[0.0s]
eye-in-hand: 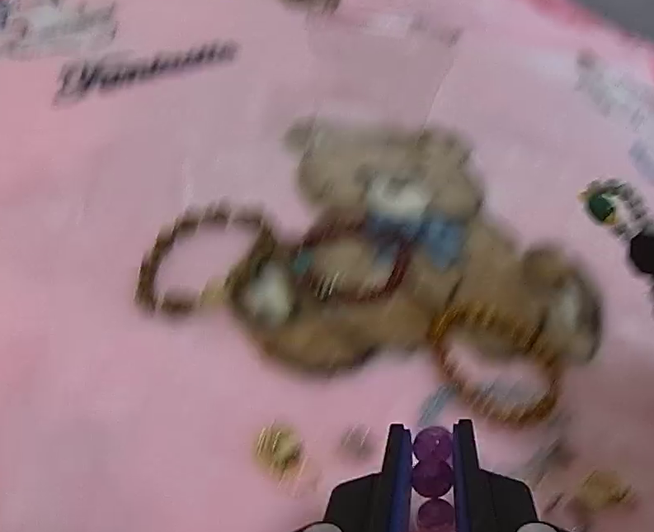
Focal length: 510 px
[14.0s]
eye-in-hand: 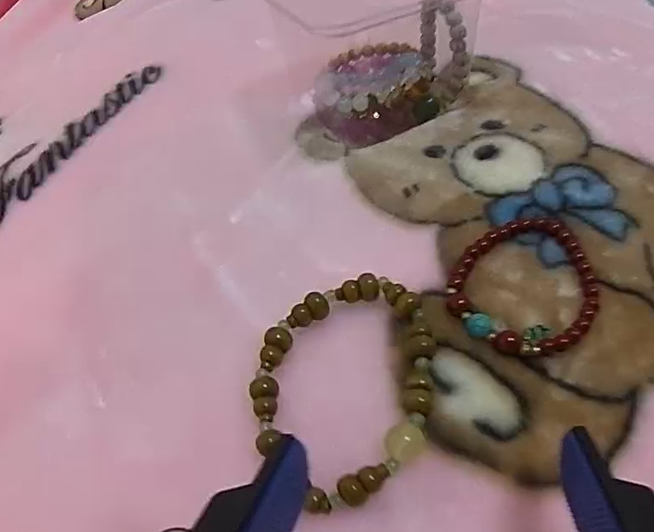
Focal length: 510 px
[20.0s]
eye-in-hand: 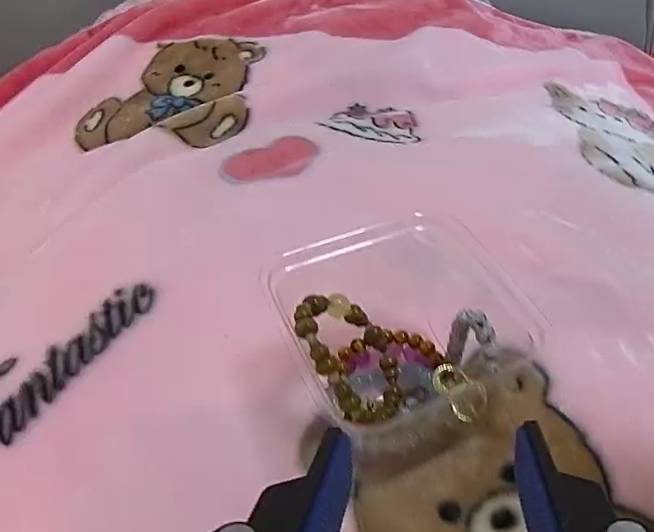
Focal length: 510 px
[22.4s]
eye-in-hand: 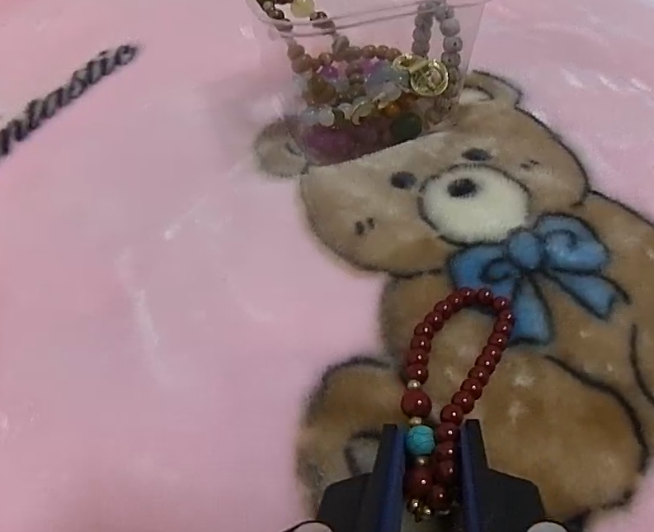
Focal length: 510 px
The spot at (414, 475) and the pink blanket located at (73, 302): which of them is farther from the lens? The pink blanket located at (73, 302)
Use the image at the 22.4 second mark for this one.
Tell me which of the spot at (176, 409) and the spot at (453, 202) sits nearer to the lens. The spot at (176, 409)
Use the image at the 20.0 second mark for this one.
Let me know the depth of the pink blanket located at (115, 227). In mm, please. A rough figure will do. 342 mm
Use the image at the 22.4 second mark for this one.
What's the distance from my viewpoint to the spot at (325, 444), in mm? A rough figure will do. 127 mm
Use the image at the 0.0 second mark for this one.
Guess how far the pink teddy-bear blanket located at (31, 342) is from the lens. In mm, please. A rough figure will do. 195 mm
